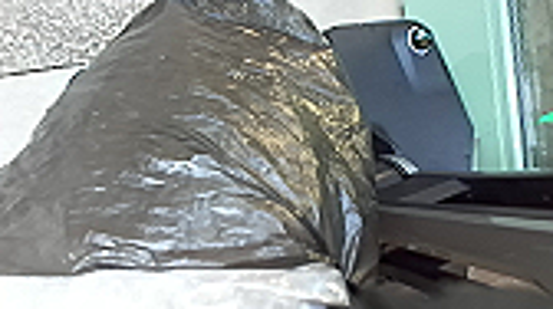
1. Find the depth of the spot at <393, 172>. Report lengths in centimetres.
Roughly 34.6 cm.
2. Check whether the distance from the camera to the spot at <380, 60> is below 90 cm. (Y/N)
Y.
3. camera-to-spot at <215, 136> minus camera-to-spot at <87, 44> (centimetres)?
Roughly -53.8 cm.
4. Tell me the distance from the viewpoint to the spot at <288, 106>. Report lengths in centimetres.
Roughly 15.9 cm.
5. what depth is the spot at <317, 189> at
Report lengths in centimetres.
Roughly 13.7 cm.
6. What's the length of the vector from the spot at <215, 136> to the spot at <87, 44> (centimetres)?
Roughly 71.2 cm.
